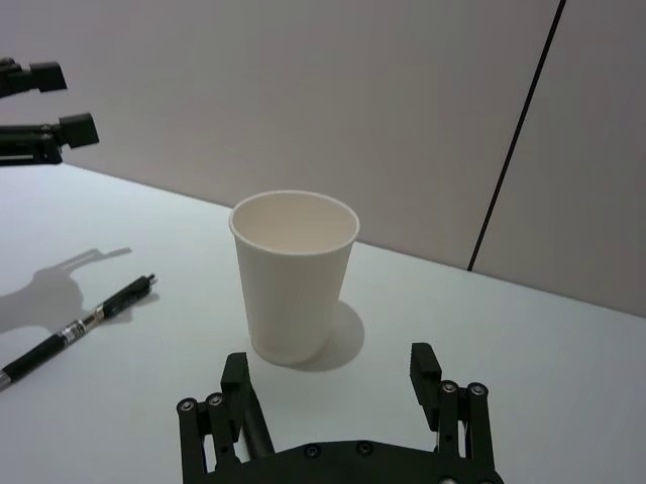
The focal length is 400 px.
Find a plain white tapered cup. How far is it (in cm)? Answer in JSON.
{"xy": [294, 275], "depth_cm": 24.7}
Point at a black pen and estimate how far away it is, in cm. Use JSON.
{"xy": [80, 325], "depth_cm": 31.4}
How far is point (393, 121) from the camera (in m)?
0.394
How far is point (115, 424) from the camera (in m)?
0.259
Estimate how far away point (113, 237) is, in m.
0.442
